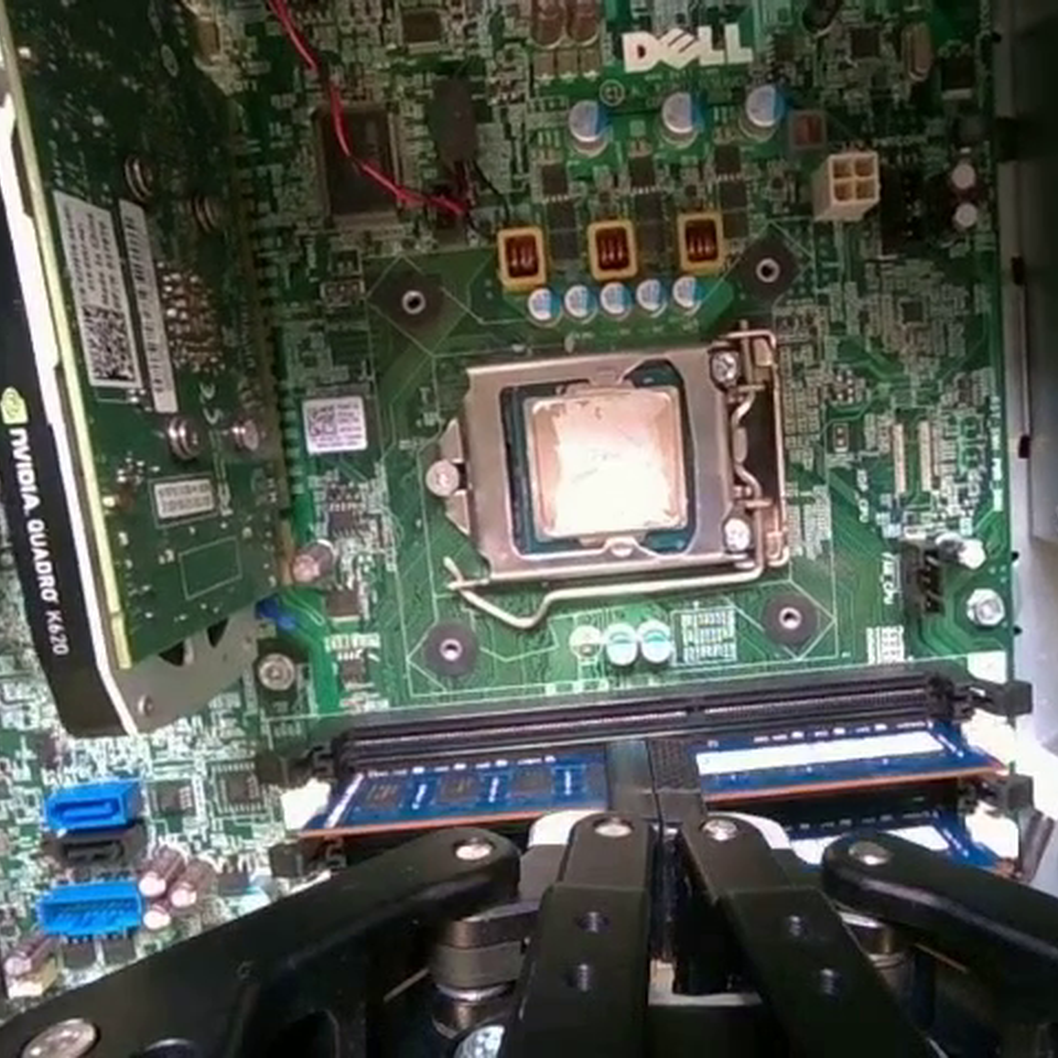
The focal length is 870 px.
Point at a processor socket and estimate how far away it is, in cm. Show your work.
Position in the image: (605, 468)
Edges: (445, 504), (781, 460)
Size in pixels = √((781 − 445)² + (504 − 460)²) = 339 px
Real size ≈ 7.3 cm
Depth = focal length × real size / size in pixels = 870 × 7.3 / 339 = 18.7 cm
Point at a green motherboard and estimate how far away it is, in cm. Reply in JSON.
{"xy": [369, 314], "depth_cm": 18.4}
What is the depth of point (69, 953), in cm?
19.9
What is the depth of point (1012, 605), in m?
0.20
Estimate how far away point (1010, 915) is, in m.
0.10
